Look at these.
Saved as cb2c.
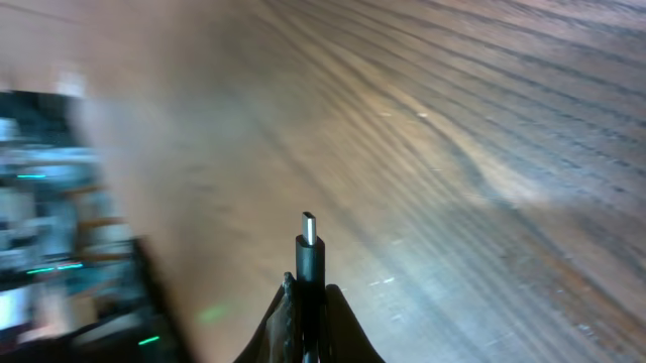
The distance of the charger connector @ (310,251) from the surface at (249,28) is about 19.4 cm.
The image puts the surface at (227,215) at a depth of 27.6 cm.
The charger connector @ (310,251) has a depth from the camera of 8.6 cm.
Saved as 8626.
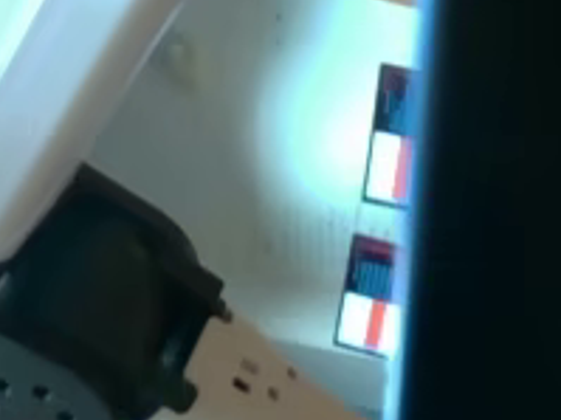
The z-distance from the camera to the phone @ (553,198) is 5.6 cm.
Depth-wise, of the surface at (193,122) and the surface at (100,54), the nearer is the surface at (100,54).
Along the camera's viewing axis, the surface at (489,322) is 6.0 cm out.
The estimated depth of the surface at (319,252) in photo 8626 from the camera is 440.2 cm.
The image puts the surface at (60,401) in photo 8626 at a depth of 34.3 cm.
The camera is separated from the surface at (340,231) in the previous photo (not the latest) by 19.2 cm.
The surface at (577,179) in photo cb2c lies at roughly 11.4 cm from the camera.
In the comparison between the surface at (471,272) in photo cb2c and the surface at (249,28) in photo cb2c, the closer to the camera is the surface at (471,272) in photo cb2c.
